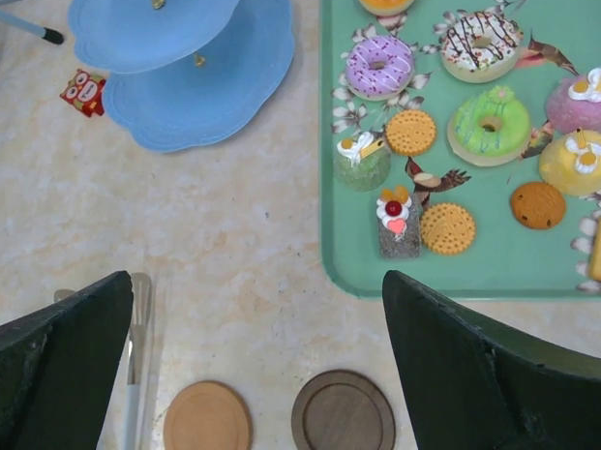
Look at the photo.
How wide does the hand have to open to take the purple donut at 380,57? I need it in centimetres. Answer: 6.5
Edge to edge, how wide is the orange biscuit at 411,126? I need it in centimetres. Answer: 4.7
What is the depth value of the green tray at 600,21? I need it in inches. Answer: 15.6
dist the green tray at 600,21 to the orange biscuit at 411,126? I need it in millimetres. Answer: 203
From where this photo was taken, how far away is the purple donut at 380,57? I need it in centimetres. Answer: 42.3
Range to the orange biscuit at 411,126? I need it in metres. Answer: 0.410
